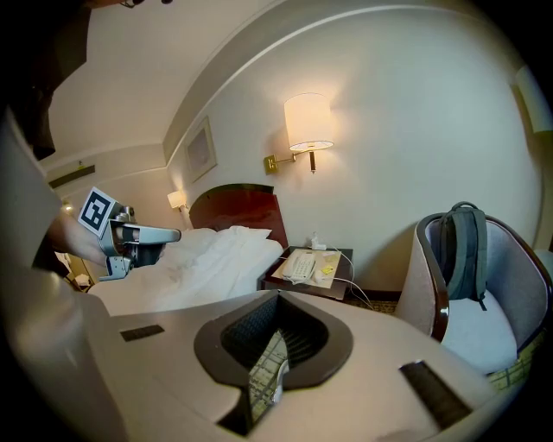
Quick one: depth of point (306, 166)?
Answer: Approx. 82.0 cm.
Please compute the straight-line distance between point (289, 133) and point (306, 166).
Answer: Approx. 26.9 cm.
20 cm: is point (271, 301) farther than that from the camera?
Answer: No.
